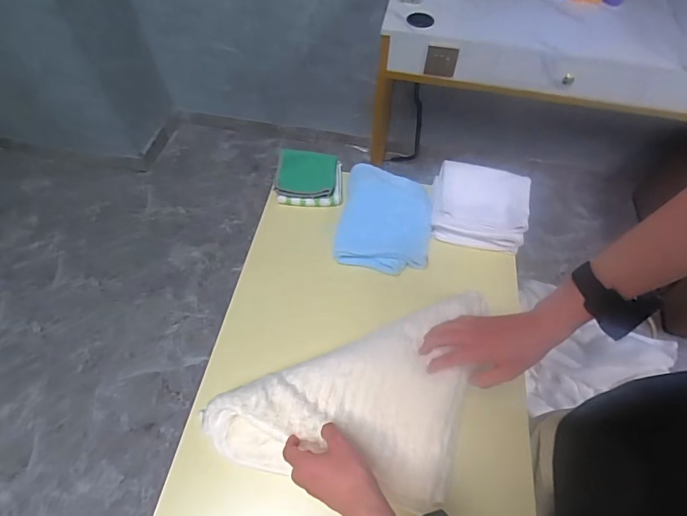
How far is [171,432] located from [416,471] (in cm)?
106.9

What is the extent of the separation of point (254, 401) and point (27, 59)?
181.1cm

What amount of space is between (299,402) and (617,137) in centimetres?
182.8

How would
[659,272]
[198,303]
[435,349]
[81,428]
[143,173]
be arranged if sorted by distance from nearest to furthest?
1. [659,272]
2. [435,349]
3. [81,428]
4. [198,303]
5. [143,173]

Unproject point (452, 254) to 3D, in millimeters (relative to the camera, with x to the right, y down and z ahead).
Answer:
(214, -7, 795)

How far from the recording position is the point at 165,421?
4.271ft

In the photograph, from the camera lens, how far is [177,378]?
1.383 meters

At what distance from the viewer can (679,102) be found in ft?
3.673

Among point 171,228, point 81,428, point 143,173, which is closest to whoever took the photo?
point 81,428

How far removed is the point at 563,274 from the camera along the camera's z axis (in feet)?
5.581

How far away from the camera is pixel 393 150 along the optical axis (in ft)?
6.609

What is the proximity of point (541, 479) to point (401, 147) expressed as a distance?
1.676 m

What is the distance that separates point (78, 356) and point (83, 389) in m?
0.137

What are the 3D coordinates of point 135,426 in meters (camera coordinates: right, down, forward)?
(-0.663, 0.536, 1.287)

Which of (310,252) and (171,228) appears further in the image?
(171,228)

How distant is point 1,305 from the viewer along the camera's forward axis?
1542 millimetres

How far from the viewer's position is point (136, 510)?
1.163 meters

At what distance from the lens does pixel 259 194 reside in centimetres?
188.5

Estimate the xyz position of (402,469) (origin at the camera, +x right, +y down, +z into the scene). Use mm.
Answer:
(71, 254, 487)

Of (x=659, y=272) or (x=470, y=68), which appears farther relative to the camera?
(x=470, y=68)

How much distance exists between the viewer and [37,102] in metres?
1.734

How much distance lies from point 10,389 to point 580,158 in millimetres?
2365

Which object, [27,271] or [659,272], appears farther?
[27,271]
